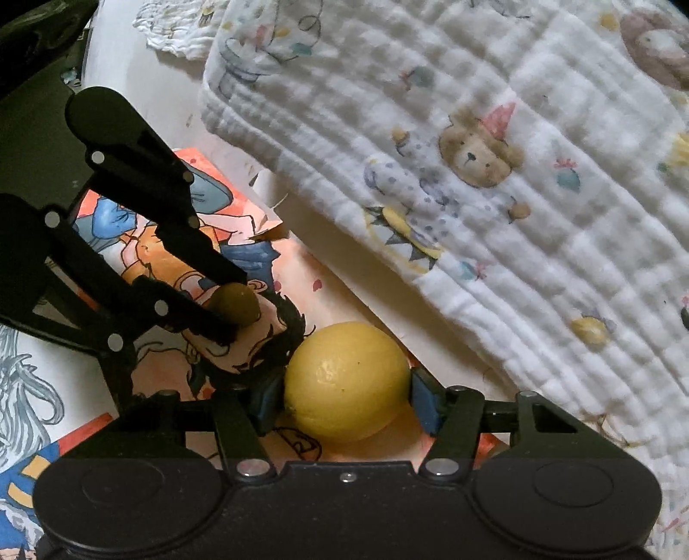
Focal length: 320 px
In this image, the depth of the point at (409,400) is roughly 134 millimeters.
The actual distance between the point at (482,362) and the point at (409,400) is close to 39 millimeters.
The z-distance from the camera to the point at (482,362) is 139 millimeters.
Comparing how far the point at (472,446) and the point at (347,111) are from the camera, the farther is the point at (347,111).
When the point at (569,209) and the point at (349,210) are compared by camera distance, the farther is the point at (349,210).
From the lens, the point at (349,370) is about 121 millimeters away.
